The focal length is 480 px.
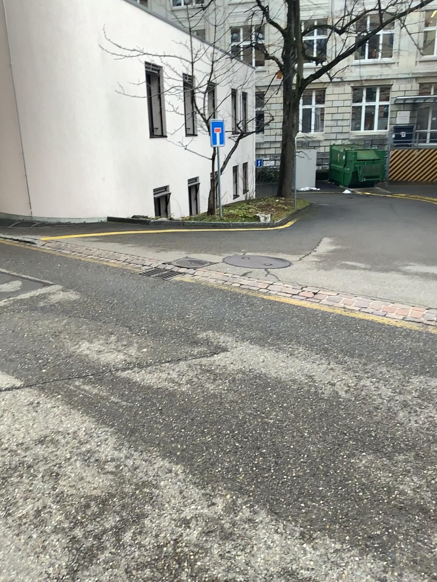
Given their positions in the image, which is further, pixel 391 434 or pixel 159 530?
pixel 391 434

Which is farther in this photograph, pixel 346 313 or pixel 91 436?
pixel 346 313

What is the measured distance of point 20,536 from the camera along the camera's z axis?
204cm

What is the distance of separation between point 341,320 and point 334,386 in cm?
125

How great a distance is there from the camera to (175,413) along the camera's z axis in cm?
294

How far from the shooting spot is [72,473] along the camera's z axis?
2406mm

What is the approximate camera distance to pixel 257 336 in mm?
4051

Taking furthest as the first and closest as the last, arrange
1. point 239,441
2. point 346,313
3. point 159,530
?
point 346,313 → point 239,441 → point 159,530

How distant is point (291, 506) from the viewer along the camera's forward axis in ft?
7.29

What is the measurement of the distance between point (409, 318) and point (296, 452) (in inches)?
94.9

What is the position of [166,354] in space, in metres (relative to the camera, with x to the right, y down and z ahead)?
(-0.39, 0.54, 3.72)

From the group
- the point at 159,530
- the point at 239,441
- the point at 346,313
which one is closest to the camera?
the point at 159,530

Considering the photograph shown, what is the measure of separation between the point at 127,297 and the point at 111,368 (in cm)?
153

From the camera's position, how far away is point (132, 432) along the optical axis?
2.74 meters

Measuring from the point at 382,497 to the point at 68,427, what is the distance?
171cm

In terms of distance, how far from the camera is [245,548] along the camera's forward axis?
6.57 feet

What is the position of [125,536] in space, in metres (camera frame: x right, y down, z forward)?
(-0.39, 1.06, 2.04)

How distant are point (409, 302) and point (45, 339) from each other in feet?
11.5

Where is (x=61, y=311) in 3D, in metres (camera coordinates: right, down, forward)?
(-1.45, 0.25, 4.50)

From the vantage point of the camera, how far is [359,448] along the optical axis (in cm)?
264

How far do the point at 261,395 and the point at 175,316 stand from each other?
1547 millimetres

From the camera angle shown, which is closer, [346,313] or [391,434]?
[391,434]

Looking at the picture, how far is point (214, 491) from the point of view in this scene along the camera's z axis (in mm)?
2303
